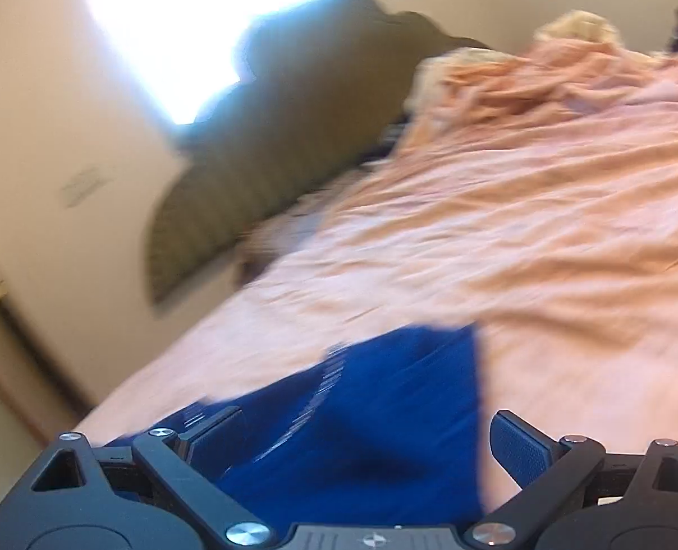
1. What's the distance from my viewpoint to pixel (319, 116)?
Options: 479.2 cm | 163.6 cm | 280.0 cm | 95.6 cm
163.6 cm
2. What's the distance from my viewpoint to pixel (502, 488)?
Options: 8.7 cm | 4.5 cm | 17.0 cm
17.0 cm
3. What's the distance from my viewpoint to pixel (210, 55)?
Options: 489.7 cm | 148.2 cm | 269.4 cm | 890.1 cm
148.2 cm
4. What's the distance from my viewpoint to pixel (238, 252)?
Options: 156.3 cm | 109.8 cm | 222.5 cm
156.3 cm
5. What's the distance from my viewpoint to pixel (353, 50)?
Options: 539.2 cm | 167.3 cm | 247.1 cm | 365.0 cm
167.3 cm
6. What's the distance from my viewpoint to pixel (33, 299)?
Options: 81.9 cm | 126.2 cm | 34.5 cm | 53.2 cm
126.2 cm
